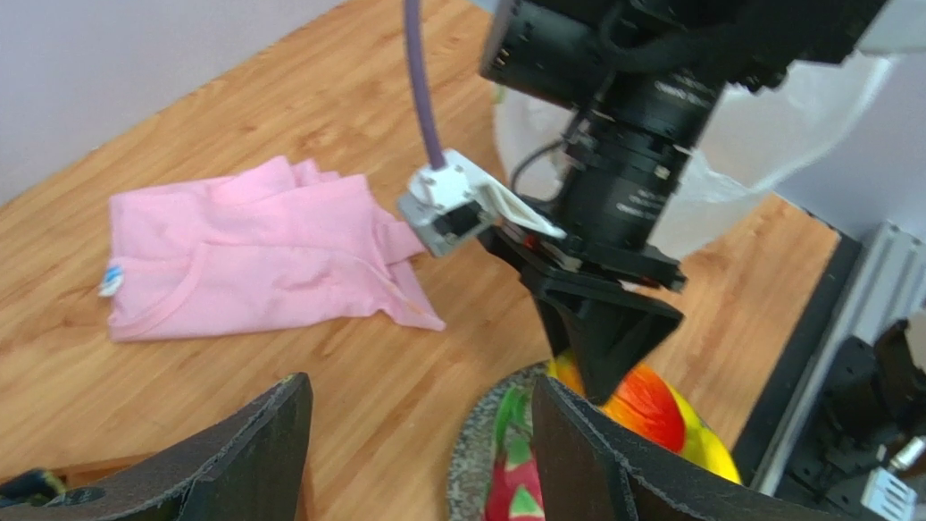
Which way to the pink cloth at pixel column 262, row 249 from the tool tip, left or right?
left
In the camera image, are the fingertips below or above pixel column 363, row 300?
below
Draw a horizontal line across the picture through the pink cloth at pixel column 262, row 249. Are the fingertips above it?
no
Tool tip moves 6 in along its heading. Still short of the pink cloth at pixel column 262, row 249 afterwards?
yes
